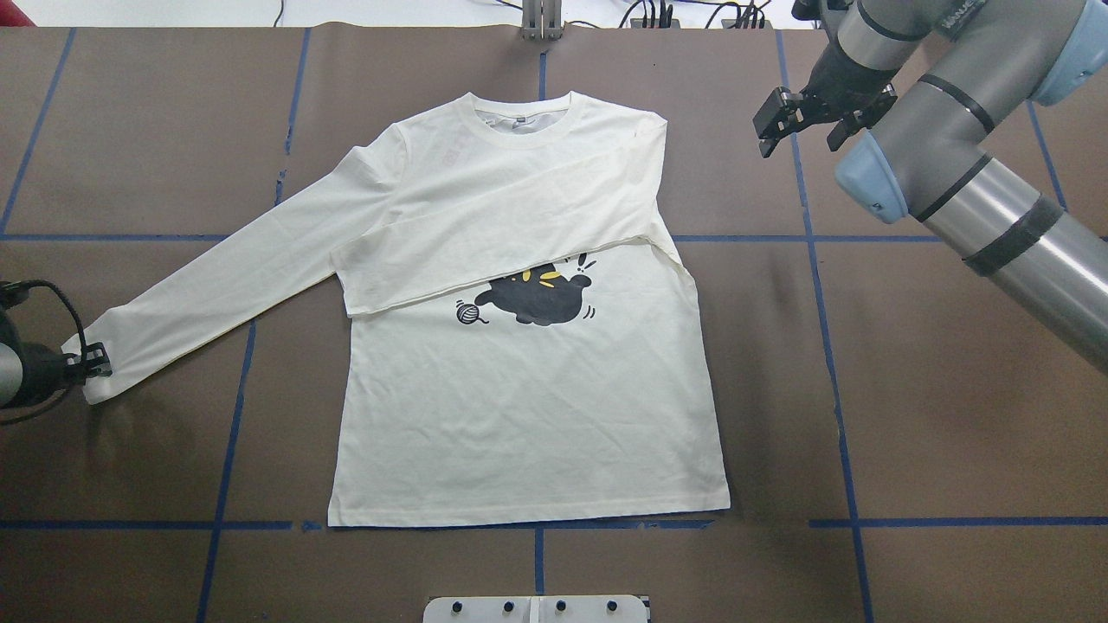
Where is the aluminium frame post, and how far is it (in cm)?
(542, 19), 99.1 cm
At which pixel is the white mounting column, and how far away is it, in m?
(587, 608), 0.711 m
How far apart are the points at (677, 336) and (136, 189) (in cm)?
84.1
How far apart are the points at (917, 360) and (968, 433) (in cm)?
10.9
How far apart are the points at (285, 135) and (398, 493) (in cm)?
58.9
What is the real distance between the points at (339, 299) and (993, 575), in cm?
91.5
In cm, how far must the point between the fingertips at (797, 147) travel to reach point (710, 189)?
17.9
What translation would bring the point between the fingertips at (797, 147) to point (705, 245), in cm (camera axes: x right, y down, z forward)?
-8.6, 11.0, 13.0
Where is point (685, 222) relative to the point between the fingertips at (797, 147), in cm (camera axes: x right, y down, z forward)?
-11.3, 7.5, 13.9
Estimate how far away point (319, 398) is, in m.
0.813
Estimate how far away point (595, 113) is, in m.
0.976
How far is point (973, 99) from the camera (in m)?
0.489
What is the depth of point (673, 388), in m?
0.815
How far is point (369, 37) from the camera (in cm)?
102.9
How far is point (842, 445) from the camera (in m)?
0.795
